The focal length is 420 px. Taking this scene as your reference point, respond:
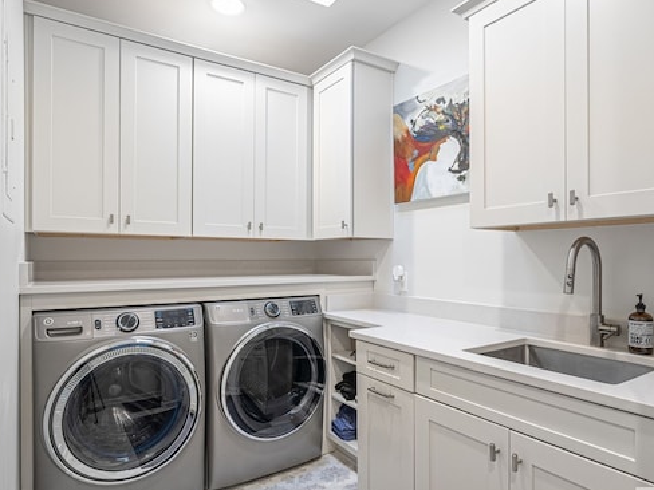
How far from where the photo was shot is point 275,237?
9.46 ft

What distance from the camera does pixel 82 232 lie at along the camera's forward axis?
226cm

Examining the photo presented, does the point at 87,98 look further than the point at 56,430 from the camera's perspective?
Yes

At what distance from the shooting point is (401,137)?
2.61m

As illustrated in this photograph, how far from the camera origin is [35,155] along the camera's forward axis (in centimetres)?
215

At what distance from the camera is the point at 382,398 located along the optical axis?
1.78 meters

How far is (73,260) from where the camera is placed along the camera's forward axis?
262 cm

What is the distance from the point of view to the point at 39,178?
216 centimetres

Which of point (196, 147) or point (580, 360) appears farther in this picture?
point (196, 147)

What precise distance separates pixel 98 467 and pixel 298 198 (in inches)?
74.3

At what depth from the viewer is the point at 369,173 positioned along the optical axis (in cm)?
265

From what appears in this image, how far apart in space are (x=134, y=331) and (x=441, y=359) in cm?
138

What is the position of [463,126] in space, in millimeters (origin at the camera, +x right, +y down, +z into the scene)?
(715, -619, 2186)

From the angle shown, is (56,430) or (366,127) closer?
(56,430)

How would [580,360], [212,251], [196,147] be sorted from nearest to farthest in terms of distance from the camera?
[580,360], [196,147], [212,251]

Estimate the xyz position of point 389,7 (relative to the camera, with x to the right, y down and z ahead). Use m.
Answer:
(0.38, -1.42, 2.54)

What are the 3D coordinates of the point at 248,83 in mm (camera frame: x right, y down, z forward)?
(-501, -1039, 2765)

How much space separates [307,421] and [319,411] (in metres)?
0.09

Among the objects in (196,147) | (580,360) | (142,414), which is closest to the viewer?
(580,360)

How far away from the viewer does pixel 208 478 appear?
2138mm

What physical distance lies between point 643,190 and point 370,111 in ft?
5.57

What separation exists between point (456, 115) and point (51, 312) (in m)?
2.15

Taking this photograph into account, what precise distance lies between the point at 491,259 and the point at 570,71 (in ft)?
3.01
